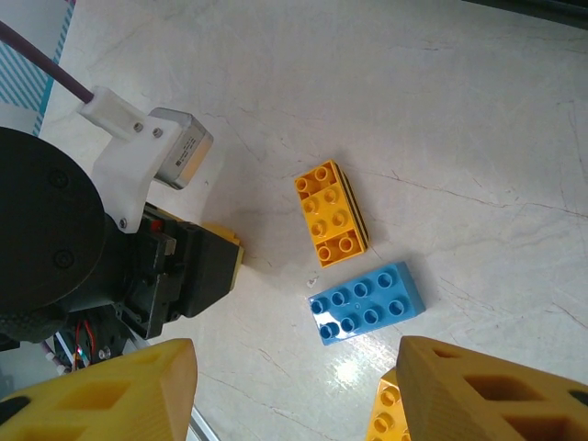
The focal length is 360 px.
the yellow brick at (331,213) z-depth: 0.229 meters
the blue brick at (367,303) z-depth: 0.213 meters
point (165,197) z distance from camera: 0.357 meters
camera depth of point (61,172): 0.122 meters
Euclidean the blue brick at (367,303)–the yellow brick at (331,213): 0.059 meters
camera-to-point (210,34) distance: 0.331 meters
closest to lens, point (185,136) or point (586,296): point (586,296)
